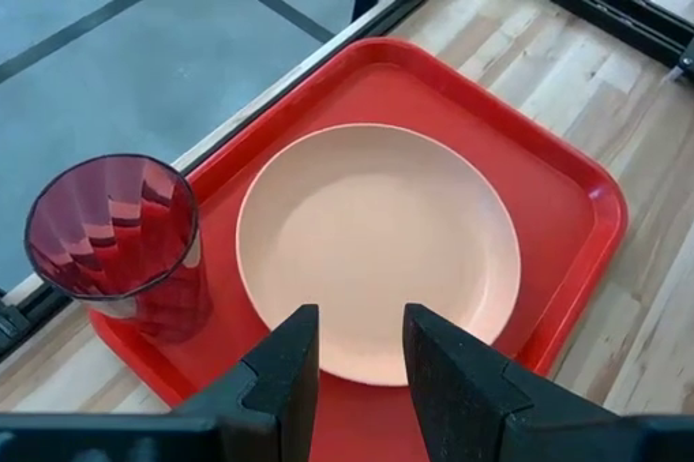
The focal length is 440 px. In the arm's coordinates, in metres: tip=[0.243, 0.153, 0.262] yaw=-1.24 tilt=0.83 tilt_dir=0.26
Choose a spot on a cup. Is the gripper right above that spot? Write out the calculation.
Cup: at (112, 237)
Where the gripper would land: (314, 431)
Offset right in the picture ≈ -0.143 m
Offset up in the picture ≈ 0.110 m
Picture right, in the arm's axes = (cos(yaw), sin(yaw)) = (cos(-1.24), sin(-1.24)) = (0.325, -0.946)
Picture up, in the arm's axes = (-sin(yaw), cos(yaw)) = (0.946, 0.325)
Move = offset right × picture right + offset up × picture up = -0.143 × (0.325, -0.946) + 0.110 × (0.946, 0.325) = (0.058, 0.171) m
New position = tip + move = (0.243, 0.153) + (0.058, 0.171) = (0.301, 0.324) m
Length of the move = √(0.058² + 0.171²) = 0.181 m
Lined up (within 0.02 m)? 0.181 ≥ 0.02, so no
